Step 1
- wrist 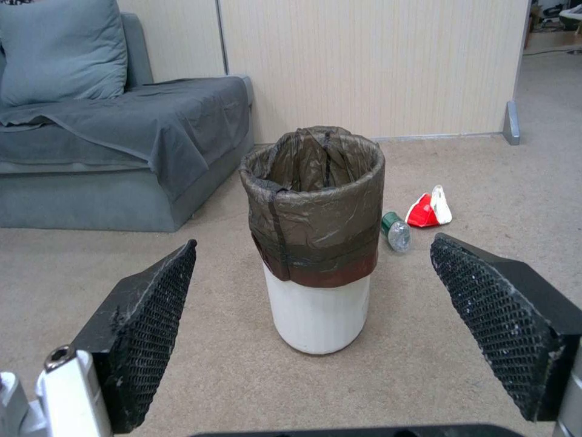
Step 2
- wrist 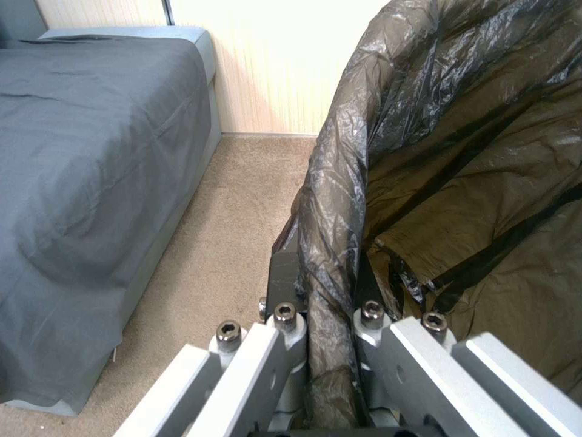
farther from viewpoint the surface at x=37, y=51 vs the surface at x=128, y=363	The surface at x=37, y=51.
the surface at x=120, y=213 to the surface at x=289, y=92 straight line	64.4 cm.
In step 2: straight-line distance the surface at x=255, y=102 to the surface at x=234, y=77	9.2 cm.
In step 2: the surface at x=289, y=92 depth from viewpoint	99.3 cm.
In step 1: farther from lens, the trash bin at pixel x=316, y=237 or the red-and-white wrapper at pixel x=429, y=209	The red-and-white wrapper.
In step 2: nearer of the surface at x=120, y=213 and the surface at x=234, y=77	The surface at x=120, y=213.
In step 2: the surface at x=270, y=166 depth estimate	97.7 cm.
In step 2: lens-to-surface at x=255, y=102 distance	103.5 cm.
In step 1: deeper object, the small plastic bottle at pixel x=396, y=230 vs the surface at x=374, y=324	The small plastic bottle at pixel x=396, y=230.
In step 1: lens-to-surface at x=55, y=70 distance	133.5 cm.
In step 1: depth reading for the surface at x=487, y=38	126.0 cm.
